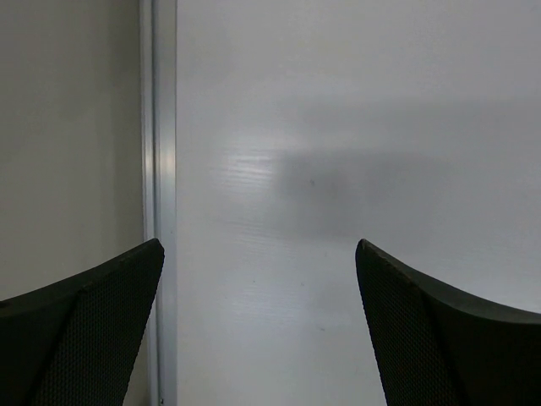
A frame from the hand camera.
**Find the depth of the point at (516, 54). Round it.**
32 centimeters

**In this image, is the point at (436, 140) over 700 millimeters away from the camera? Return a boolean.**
false

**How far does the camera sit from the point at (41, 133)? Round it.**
26 centimeters

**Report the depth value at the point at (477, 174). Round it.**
34 centimeters

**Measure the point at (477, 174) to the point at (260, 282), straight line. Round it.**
26 centimeters

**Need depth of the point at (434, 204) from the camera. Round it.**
35 centimeters

